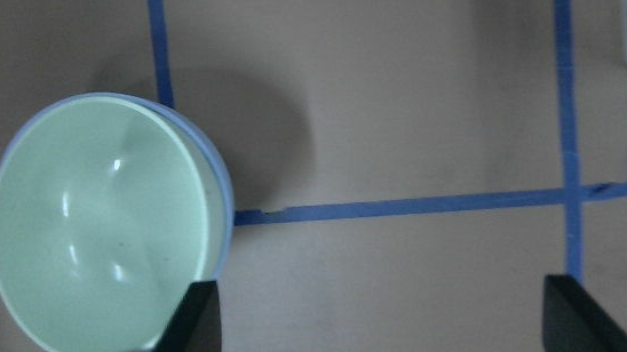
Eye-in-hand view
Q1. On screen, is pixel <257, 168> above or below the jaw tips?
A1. Above

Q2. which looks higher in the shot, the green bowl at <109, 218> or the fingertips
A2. The green bowl at <109, 218>

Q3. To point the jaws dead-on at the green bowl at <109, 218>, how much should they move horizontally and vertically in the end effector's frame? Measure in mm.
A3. 157 mm to the left, 38 mm down

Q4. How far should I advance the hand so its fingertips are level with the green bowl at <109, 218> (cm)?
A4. About 17.2 cm

